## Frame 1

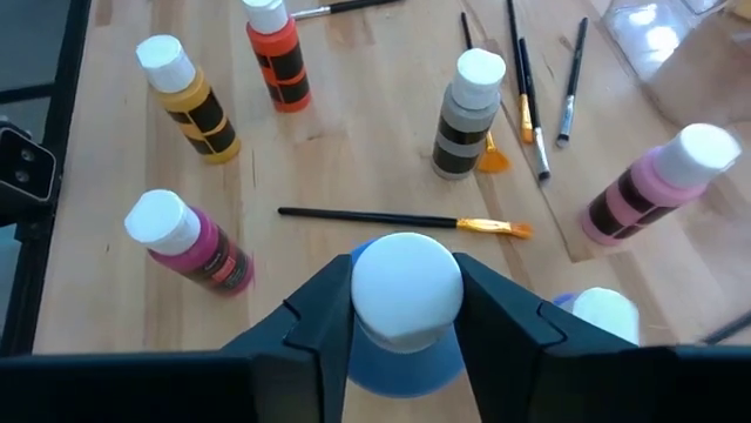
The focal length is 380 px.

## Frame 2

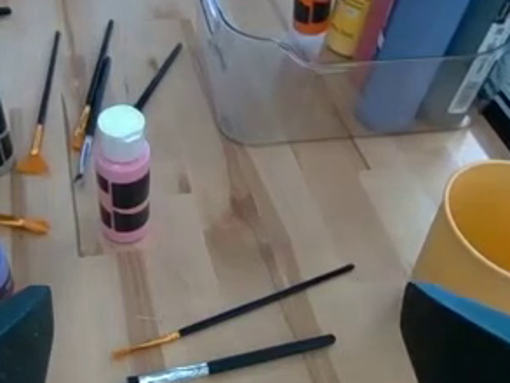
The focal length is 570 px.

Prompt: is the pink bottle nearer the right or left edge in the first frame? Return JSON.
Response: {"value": "right"}

